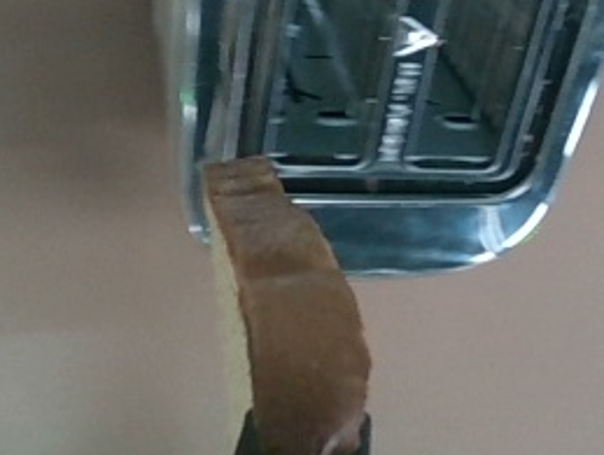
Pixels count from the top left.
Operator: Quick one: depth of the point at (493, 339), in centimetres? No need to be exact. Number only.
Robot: 66
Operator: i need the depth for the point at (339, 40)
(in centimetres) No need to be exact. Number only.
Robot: 33
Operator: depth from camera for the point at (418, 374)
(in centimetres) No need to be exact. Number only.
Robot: 67
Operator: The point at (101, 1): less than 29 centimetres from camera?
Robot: Nope
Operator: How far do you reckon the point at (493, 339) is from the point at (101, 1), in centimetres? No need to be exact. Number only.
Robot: 37
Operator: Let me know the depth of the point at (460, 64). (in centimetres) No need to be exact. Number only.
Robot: 36
